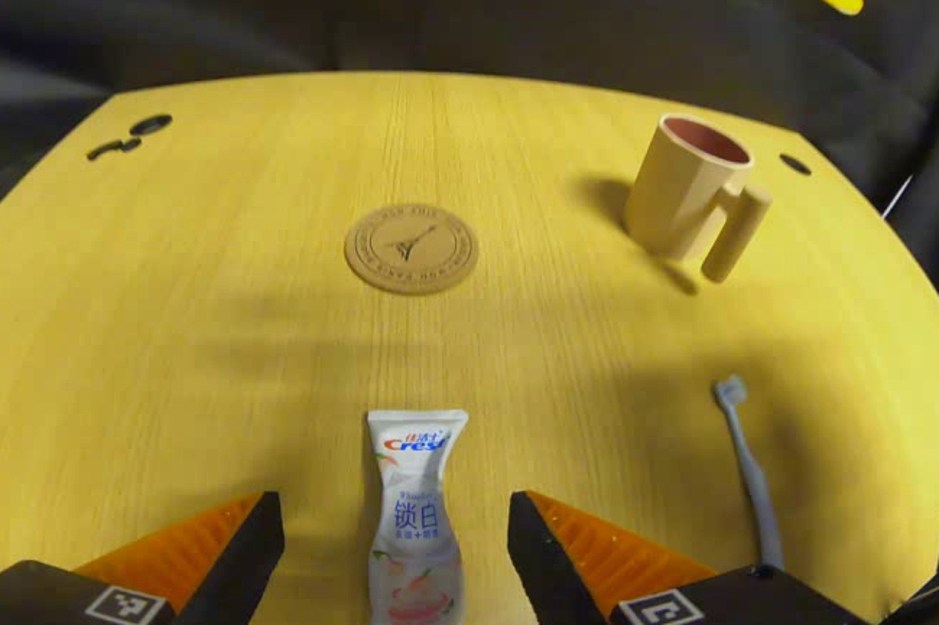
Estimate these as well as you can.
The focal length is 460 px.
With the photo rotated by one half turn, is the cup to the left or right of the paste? left
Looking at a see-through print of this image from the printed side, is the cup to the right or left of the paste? right
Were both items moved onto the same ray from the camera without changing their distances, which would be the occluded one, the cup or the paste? the cup
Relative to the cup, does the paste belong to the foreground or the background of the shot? the foreground
